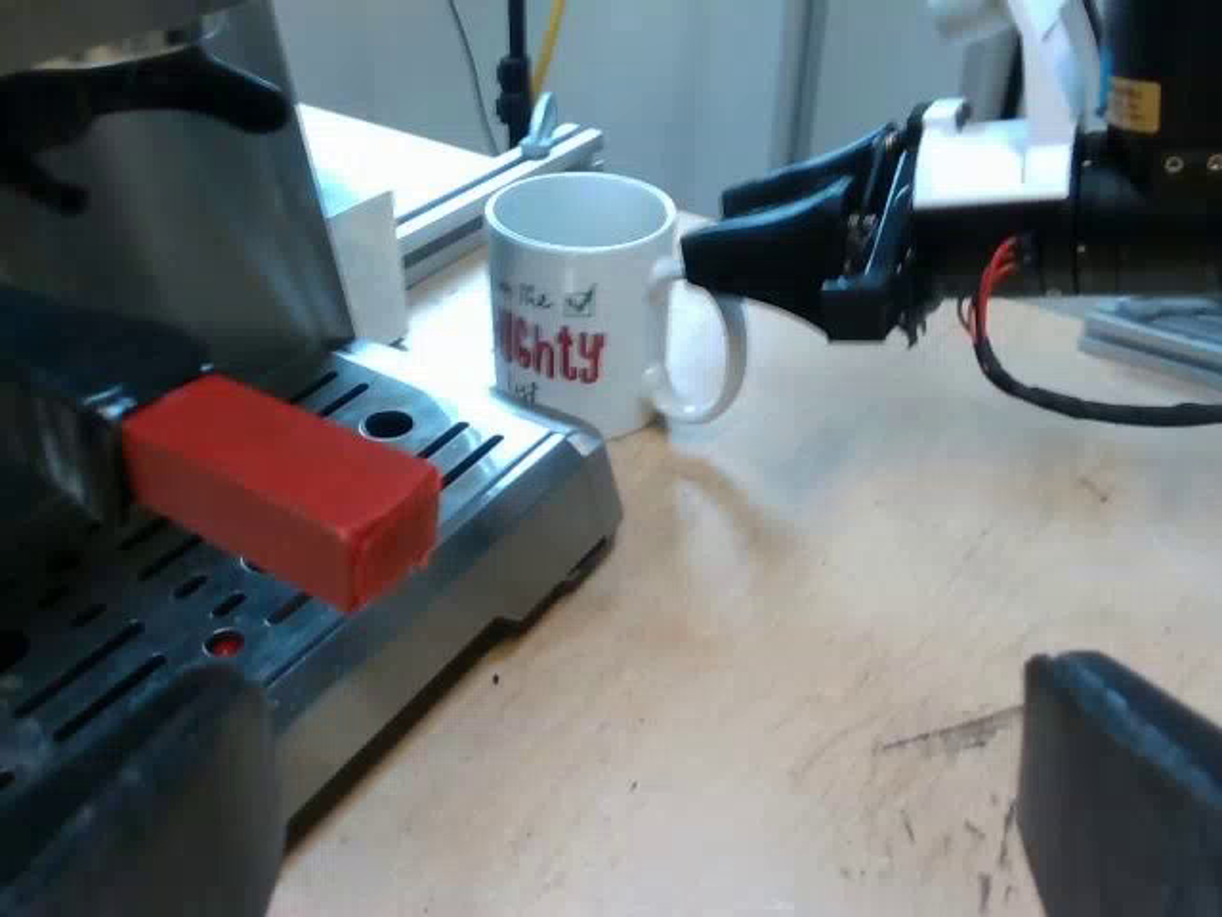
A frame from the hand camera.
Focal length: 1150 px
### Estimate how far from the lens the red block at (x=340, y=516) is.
0.162m

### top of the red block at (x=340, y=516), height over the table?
0.193m

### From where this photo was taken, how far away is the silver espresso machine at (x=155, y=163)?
0.367m

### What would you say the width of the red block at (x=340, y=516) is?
0.024m

